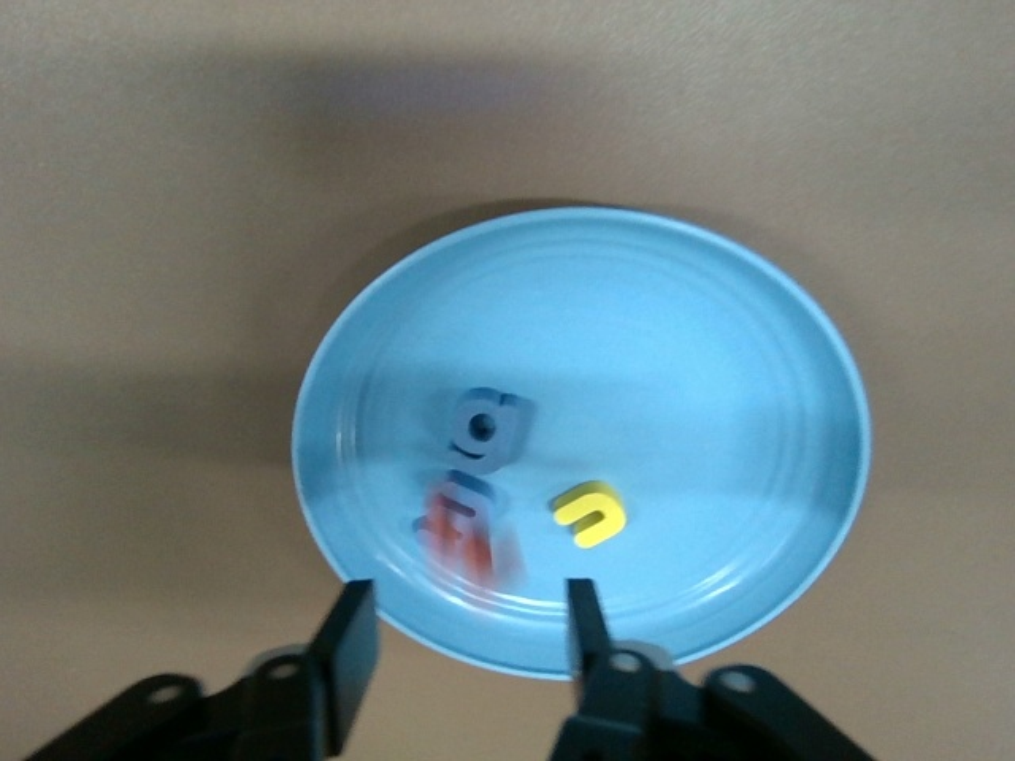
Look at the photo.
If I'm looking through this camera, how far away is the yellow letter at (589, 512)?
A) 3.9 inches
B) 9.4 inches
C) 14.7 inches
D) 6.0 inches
B
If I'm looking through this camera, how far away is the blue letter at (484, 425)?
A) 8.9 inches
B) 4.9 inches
A
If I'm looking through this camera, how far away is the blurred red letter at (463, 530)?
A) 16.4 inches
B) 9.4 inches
B
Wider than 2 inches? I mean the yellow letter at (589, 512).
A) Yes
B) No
B
